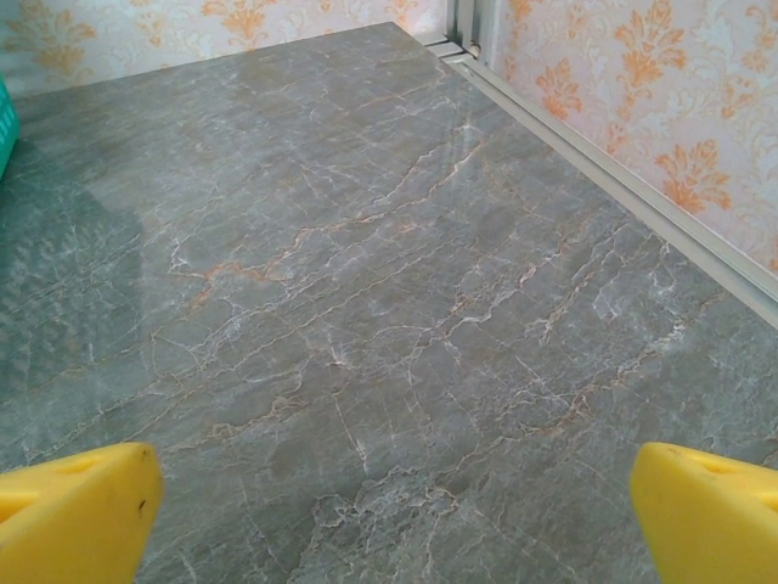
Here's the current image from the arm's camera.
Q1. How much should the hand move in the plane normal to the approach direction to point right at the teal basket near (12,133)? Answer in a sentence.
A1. The gripper should go 249 millimetres to the left and 29 millimetres up.

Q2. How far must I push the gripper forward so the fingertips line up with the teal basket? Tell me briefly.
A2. About 251 millimetres along the axis.

